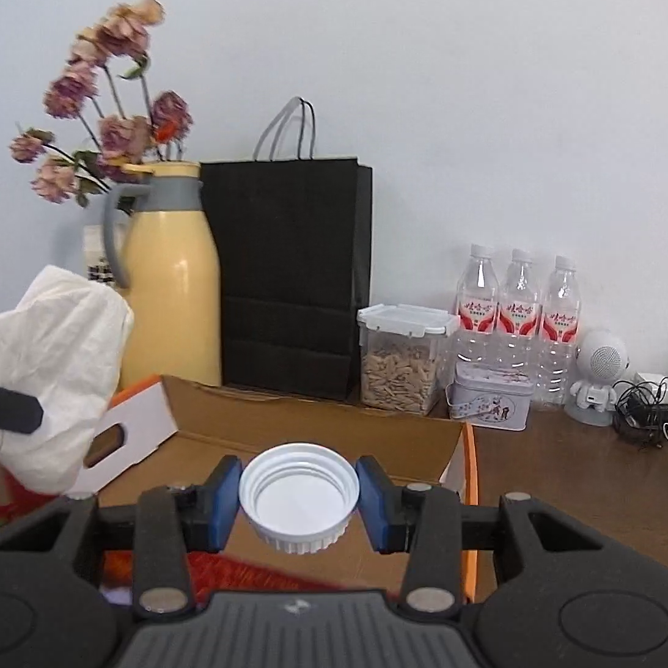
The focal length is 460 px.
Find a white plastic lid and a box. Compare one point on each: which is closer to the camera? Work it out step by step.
White plastic lid: at (297, 496), depth ≈ 12.9 cm
Box: at (329, 432), depth ≈ 43.6 cm
Depths: 12.9 < 43.6
Closer to the camera: white plastic lid
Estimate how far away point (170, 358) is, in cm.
54.7
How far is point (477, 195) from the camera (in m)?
0.597
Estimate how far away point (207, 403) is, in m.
0.471
